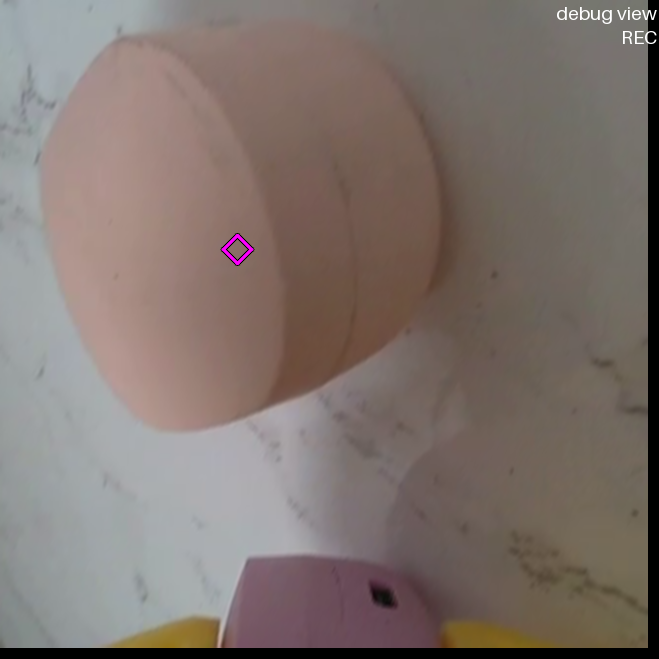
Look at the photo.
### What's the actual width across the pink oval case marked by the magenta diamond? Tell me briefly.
About 3.5 cm across.

